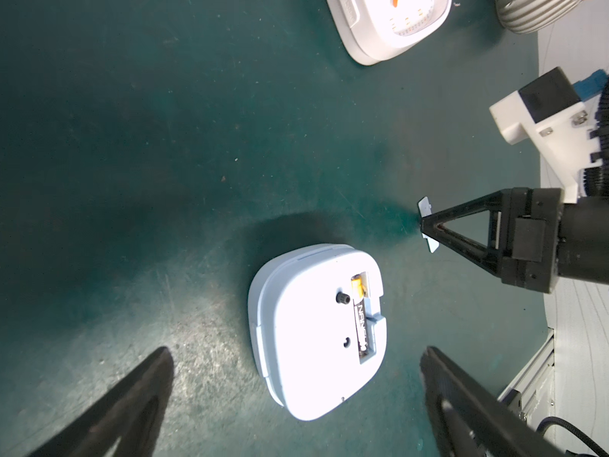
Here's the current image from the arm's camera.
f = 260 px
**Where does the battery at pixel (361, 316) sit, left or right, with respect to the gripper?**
right

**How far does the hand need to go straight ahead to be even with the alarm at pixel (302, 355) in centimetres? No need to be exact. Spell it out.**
three centimetres

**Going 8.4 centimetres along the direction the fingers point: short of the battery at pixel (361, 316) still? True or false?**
false

